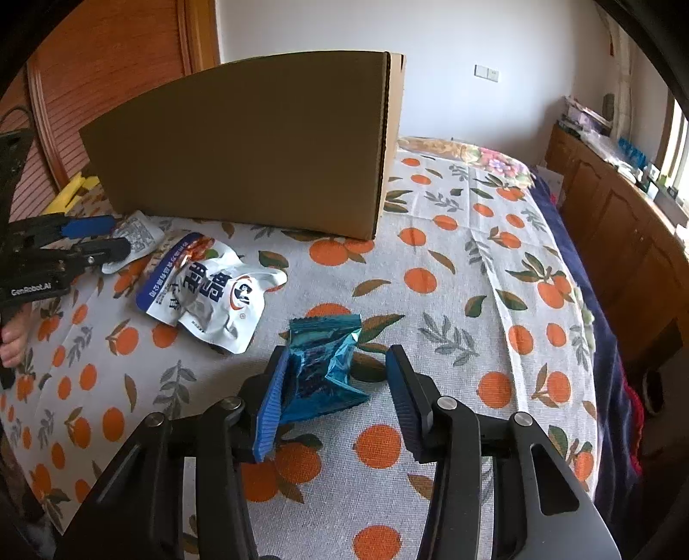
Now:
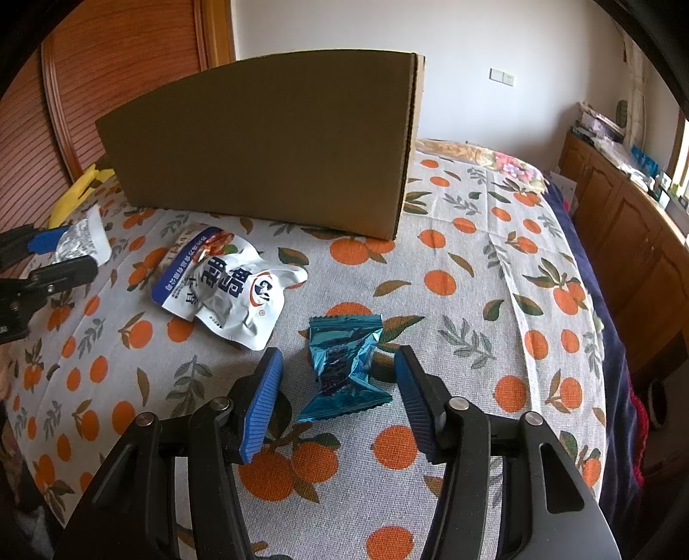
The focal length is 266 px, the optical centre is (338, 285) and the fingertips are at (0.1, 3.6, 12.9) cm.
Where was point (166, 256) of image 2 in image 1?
[150, 263]
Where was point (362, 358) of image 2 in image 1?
[339, 358]
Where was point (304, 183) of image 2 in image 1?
[282, 186]
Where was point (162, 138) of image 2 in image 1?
[146, 145]
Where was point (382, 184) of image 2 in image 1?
[359, 184]
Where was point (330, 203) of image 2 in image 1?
[308, 205]
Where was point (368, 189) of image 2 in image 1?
[345, 190]
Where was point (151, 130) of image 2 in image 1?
[135, 137]
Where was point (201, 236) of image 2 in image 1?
[183, 241]
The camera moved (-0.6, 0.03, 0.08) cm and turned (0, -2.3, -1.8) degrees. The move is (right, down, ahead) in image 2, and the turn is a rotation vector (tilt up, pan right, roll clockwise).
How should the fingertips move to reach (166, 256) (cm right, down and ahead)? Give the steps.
Same point in image 1: (150, 263)
Lens distortion: too large to triangulate
Estimated depth ~ 15.7 cm
Right of the camera ~ -12.0 cm
Down from the camera ~ -2.0 cm
From the fingertips = (right, down, depth) - fingertips = (-12.0, -2.0, 15.7) - (0.1, 3.6, 12.9) = (-12.1, -5.6, 2.8) cm
Would closing now pinch that exact spot? no
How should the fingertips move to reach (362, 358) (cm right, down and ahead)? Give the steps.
Same point in image 1: (339, 358)
Lens distortion: small
Corrected for the turn = (339, 358) rotated by (0, 2.3, 1.8) degrees = (347, 358)
Parallax in x = 347 - 362 = -15 px
Pixels from centre = 347 - 338 = 9 px
Depth = (focal length * move right - pixels from centre * move ahead) / parallax = (266 * (-0.6) - 9 * 0.08) / (-15) = (-159.6 - 0.72) / (-15) = -160.32 / (-15) = 10.7 cm
Right of the camera = (x - centre x) * depth / focal length = (362 - 338) * 10.7 / 266 = 1.0 cm
Down from the camera = (y - centre y) * depth / focal length = (358 - 285) * 10.7 / 266 = 2.9 cm
From the fingertips = (right, down, depth) - fingertips = (1.0, 2.9, 10.7) - (0.1, 3.6, 12.9) = (0.9, -0.7, -2.2) cm
Would closing now pinch that exact spot? maybe
